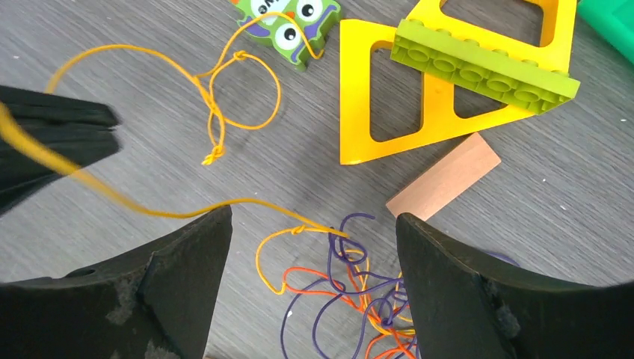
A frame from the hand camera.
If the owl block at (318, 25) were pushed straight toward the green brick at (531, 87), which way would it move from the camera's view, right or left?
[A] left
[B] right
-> B
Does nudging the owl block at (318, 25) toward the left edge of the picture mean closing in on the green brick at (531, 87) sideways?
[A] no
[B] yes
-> A
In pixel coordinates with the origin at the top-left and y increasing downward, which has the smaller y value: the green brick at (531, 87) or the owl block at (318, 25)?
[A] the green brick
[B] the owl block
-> B
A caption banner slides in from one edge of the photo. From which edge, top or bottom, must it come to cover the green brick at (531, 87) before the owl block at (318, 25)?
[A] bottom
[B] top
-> A
